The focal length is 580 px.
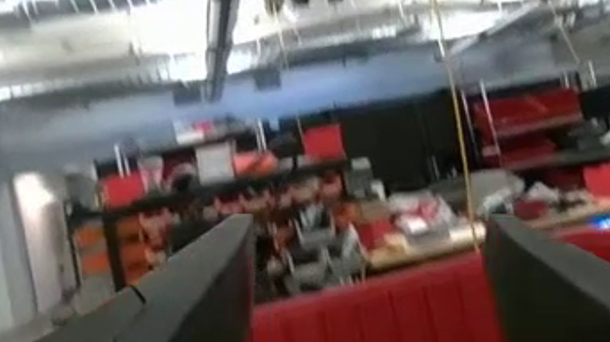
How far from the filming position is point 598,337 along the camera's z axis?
7.1 centimetres

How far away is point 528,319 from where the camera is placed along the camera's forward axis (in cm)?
9.0

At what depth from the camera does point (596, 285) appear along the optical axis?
7.5 centimetres

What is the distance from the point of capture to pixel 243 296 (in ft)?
0.31

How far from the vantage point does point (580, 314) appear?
2.95 inches

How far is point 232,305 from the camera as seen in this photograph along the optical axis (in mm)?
89

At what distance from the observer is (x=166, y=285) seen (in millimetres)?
77

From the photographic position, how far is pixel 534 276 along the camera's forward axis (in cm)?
8.6
